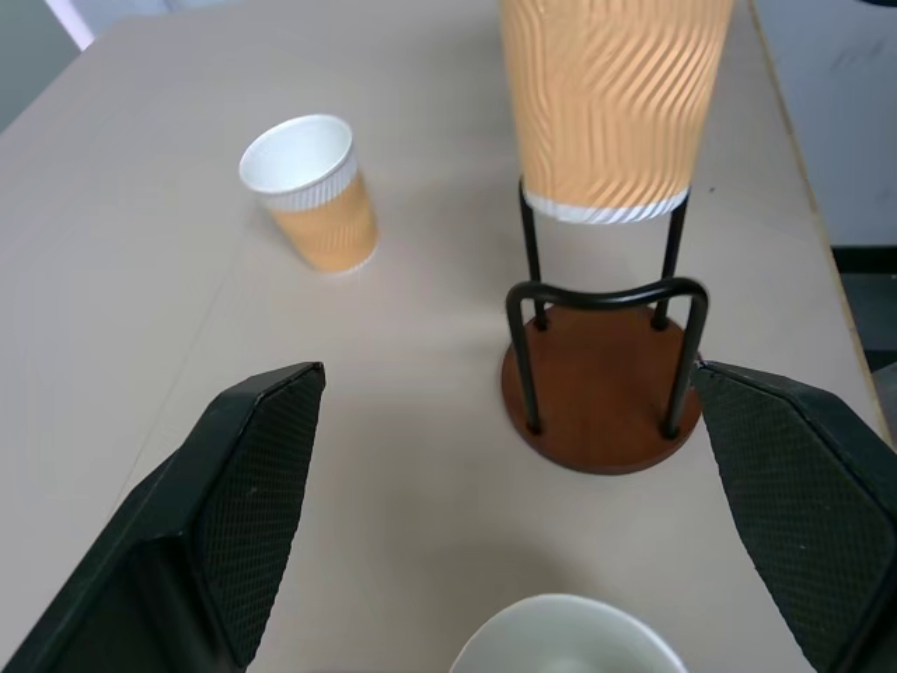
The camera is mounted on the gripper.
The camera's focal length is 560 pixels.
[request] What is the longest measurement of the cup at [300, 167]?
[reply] approx. 10.0 cm
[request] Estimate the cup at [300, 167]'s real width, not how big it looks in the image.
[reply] approx. 6.0 cm
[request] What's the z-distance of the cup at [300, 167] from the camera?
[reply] approx. 36.4 cm
